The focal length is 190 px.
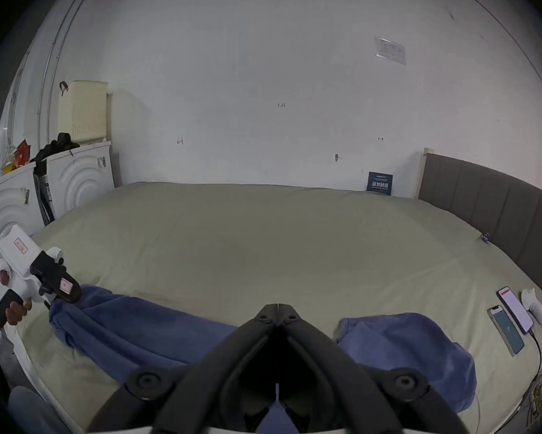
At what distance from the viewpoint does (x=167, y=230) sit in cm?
48.9

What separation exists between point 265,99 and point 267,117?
106mm

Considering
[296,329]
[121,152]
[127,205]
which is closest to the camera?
[296,329]

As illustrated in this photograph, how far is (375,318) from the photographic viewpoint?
8.89 inches

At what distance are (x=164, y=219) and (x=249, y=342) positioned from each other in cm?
59.8

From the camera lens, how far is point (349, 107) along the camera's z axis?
2.945ft

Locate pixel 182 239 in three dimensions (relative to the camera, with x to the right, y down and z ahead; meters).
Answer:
(-0.230, 0.056, 0.448)

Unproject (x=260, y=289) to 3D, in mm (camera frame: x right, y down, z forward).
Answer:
(-18, 124, 306)

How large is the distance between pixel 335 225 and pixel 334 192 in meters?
0.423

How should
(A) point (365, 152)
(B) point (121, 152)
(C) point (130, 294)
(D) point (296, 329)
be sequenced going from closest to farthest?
(D) point (296, 329) < (C) point (130, 294) < (A) point (365, 152) < (B) point (121, 152)

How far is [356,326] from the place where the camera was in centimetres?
21.5

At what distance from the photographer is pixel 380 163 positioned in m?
0.995

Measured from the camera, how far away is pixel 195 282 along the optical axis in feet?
1.023

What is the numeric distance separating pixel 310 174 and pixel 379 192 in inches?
18.63

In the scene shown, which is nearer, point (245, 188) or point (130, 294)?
point (130, 294)

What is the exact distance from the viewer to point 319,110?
3.034 ft

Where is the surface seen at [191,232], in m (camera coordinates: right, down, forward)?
(-0.217, 0.042, 0.482)

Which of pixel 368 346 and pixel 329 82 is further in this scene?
pixel 329 82

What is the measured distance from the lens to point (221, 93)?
3.051 ft

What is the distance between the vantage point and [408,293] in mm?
276

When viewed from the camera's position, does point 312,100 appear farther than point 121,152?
No

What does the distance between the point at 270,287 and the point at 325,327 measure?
118 millimetres

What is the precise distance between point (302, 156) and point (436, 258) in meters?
0.860
